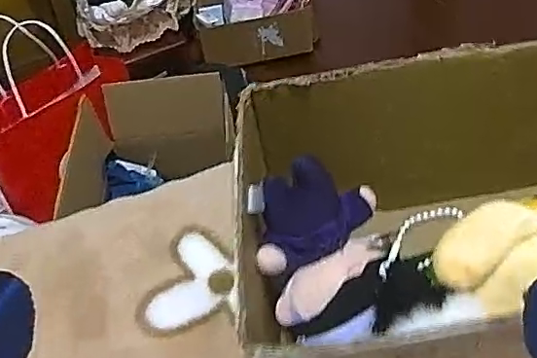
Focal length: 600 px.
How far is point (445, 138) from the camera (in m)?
0.311
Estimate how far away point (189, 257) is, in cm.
34.8
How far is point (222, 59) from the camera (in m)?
1.186
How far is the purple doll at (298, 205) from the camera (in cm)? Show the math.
True size: about 4.0 cm
Edges: (278, 177), (331, 252)
Size in pixels = sqrt((331 - 278)^2 + (252 - 177)^2) = 92 px
Distance = focal length * true size / size in pixels = 600 * 4.0 / 92 = 26.1 cm
